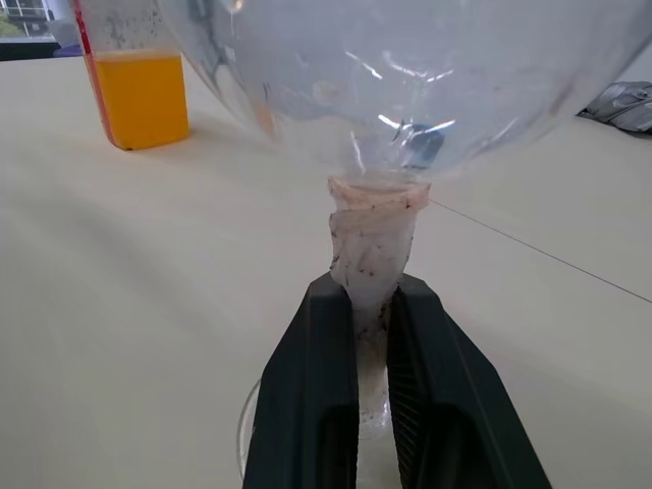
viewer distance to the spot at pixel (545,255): 21cm
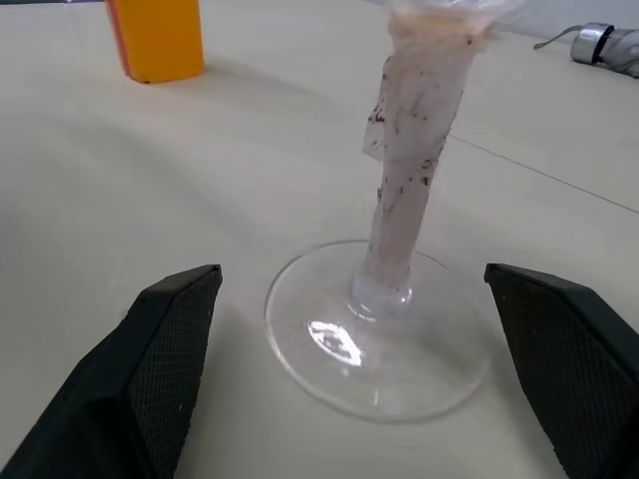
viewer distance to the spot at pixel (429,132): 8cm
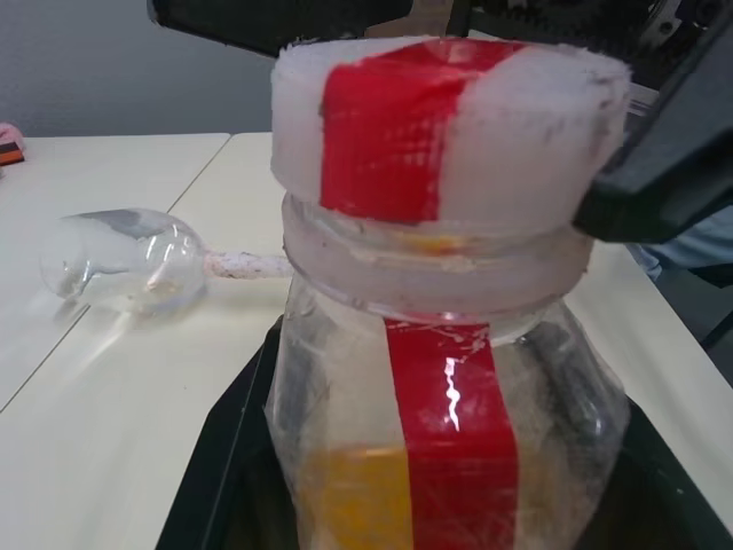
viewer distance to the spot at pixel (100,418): 24cm
